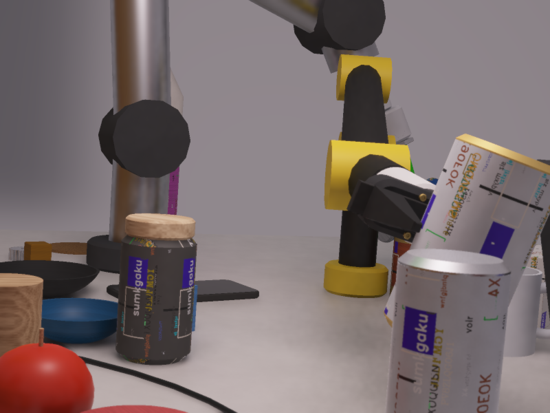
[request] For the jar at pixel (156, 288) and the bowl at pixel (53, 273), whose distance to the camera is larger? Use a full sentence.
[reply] Of the jar at pixel (156, 288) and the bowl at pixel (53, 273), the one farther from the camera is the bowl.
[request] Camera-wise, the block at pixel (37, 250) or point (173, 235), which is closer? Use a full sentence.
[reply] Between the block at pixel (37, 250) and point (173, 235), the one closer to the camera is point (173, 235).
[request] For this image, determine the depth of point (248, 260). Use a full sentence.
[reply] From the lens, point (248, 260) is about 120.1 centimetres away.
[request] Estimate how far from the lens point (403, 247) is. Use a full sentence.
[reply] The distance between the camera and point (403, 247) comes out to 96.6 centimetres.
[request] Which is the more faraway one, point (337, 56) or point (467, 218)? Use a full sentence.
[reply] Of point (337, 56) and point (467, 218), the more distant from the viewpoint is point (337, 56).
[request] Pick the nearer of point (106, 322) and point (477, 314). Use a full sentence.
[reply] In this photo, of point (106, 322) and point (477, 314), the one closer to the camera is point (477, 314).
